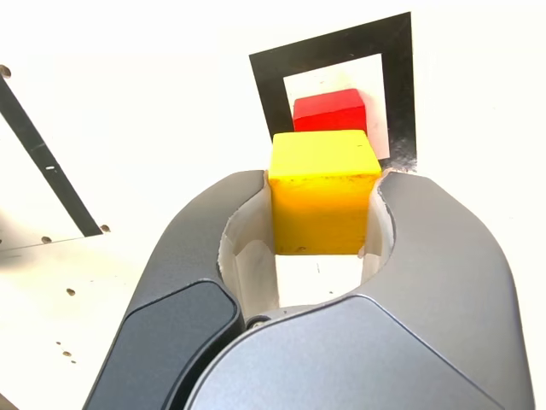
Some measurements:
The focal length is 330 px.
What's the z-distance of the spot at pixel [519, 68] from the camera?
199 millimetres
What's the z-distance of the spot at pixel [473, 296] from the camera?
61 millimetres
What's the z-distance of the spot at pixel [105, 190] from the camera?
273 millimetres
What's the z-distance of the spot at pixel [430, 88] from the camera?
210 millimetres
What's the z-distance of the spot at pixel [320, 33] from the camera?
199 millimetres
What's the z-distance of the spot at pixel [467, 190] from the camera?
244 millimetres
